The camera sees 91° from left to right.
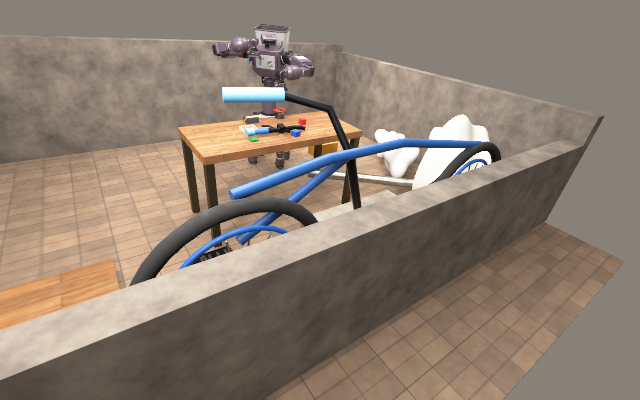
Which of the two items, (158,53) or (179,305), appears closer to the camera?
(179,305)

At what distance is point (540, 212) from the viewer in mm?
2984

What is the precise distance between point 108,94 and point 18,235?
184.9 cm

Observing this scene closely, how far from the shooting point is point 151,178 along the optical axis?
3307 millimetres

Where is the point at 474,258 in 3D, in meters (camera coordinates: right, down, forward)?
(1.210, 0.458, 2.474)

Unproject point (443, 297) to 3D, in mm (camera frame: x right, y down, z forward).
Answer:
(878, 693, 2245)

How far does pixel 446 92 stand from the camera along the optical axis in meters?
3.670

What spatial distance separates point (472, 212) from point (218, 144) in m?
1.777

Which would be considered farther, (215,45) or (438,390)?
(215,45)

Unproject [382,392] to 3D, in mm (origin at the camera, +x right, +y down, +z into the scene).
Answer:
(326, 1003, 1646)

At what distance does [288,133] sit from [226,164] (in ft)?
4.728

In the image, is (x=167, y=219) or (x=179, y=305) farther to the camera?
(x=167, y=219)

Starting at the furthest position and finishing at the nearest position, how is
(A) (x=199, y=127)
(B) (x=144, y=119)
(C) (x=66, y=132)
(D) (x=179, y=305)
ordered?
(B) (x=144, y=119) → (C) (x=66, y=132) → (A) (x=199, y=127) → (D) (x=179, y=305)

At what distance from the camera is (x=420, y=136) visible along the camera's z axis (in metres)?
4.111

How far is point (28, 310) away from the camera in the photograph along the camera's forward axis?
184.0cm

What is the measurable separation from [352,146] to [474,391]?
198.1cm

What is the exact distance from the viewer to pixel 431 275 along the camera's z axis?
2.106 m

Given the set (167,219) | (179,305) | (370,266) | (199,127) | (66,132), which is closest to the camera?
(179,305)

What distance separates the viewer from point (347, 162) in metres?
1.635

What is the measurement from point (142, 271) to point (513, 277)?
8.448ft

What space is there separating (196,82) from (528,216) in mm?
3986

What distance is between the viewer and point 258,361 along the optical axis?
138.0 centimetres

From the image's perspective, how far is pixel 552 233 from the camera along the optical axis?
10.087 ft
